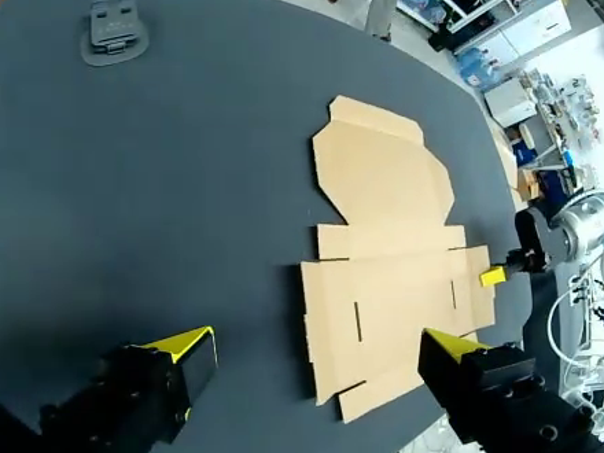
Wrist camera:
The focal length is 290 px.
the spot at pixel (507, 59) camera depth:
279.3 cm.
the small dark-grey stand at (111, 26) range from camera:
20.8 cm.
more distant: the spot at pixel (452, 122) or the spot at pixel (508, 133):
The spot at pixel (508, 133).
